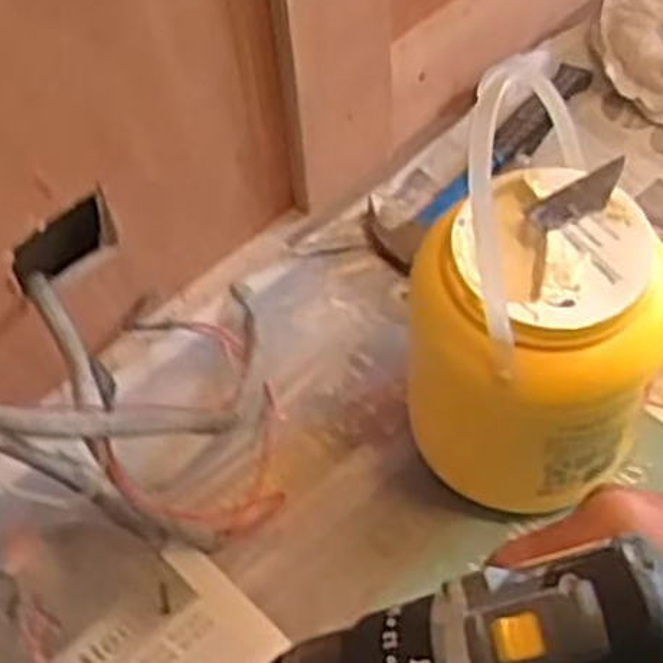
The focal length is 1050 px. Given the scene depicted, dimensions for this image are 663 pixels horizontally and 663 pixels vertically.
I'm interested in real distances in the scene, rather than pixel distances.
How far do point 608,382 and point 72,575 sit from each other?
0.379m

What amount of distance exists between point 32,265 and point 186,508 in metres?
0.197

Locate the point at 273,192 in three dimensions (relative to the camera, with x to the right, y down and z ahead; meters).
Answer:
(-0.046, -0.113, 0.854)

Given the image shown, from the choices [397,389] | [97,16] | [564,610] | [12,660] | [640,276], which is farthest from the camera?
[397,389]

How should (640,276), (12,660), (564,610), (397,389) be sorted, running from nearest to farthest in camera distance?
(564,610)
(640,276)
(12,660)
(397,389)

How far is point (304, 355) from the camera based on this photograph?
79.8 cm

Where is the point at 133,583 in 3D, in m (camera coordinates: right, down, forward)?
(-0.130, 0.166, 0.720)

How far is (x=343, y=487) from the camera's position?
0.736 m

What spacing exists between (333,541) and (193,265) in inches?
9.93

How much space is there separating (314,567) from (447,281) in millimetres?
230

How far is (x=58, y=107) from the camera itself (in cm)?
64.9

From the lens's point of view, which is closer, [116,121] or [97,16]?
[97,16]

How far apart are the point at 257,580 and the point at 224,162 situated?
0.305 meters

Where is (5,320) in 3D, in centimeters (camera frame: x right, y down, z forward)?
(-21.4, -0.8, 72.3)

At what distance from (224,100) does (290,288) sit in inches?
6.15

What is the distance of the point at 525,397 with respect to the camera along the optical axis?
56.8 centimetres

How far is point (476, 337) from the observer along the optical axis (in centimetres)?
56.3

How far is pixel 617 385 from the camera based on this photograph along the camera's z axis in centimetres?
56.9

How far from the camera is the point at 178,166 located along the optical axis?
0.762 m

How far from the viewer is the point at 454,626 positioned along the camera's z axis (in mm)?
363

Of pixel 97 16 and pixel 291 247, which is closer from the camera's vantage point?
pixel 97 16

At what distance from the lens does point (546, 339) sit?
1.806ft

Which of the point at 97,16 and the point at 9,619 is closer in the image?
the point at 97,16
